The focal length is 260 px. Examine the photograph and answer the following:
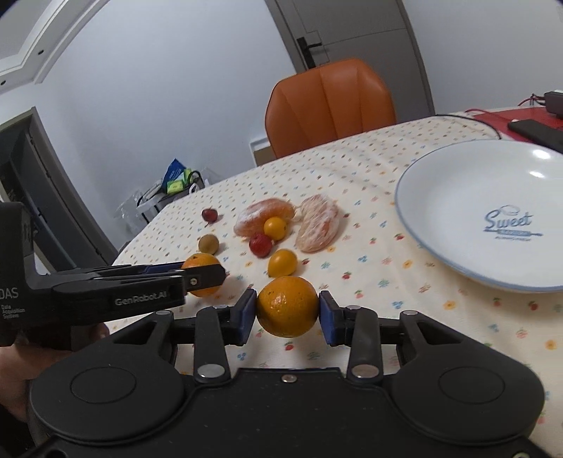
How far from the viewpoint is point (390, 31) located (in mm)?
1293

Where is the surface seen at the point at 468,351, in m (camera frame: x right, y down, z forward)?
(0.050, 0.033, 0.055)

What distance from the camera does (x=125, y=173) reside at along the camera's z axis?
2098mm

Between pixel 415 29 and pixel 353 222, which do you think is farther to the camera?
pixel 415 29

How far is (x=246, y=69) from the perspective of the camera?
61.83 inches

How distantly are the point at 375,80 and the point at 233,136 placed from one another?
1341 mm

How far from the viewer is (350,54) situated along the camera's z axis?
1.437 metres

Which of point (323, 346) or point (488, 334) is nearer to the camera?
point (488, 334)

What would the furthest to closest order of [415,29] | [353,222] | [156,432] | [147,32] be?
[147,32], [415,29], [353,222], [156,432]

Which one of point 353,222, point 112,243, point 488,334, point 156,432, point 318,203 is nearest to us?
point 156,432

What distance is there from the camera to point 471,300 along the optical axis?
5.43 inches

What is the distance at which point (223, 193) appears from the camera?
0.496 meters

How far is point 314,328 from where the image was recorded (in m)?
0.176

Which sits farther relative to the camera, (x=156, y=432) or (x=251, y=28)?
(x=251, y=28)

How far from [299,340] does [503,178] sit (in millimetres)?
249

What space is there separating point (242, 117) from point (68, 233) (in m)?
2.455

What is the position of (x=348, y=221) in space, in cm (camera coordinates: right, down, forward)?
(6.1, -1.1, 26.6)

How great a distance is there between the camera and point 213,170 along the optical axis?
6.656 ft

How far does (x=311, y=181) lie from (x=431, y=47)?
155.5 cm

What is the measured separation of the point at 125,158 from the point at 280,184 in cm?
226.7

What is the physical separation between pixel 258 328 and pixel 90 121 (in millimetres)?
2689

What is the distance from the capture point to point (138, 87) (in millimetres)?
1636

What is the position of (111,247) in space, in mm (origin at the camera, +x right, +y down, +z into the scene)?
(-1992, 170, 2451)
